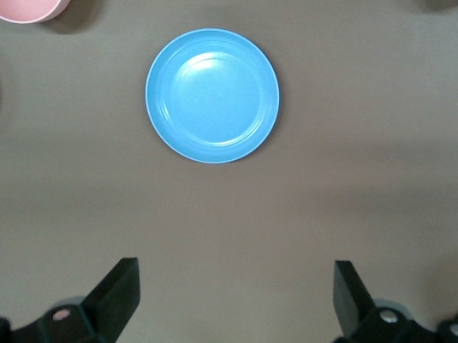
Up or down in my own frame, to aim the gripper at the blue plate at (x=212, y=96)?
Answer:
up
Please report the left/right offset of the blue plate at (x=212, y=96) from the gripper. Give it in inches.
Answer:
2.4 inches to the left
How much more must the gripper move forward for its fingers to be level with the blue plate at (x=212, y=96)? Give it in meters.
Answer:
0.359 meters
